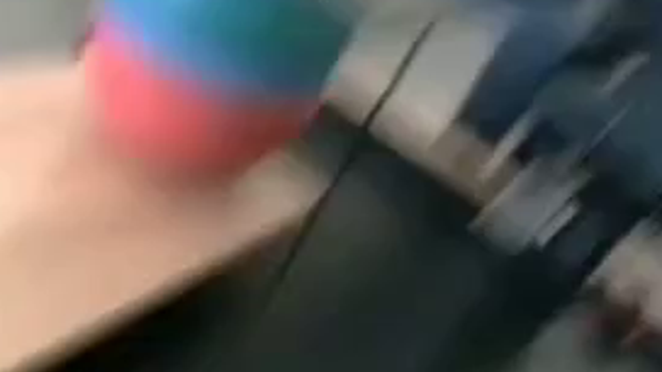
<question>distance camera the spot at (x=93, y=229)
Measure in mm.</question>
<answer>404</answer>
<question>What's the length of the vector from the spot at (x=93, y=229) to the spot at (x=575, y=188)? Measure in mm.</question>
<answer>454</answer>
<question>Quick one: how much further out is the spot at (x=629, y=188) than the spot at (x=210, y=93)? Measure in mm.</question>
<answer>263</answer>
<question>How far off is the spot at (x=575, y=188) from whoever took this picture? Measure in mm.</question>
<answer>714</answer>
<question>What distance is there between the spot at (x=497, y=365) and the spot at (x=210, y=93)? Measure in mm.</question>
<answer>298</answer>
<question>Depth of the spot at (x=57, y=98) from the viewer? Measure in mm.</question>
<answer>494</answer>
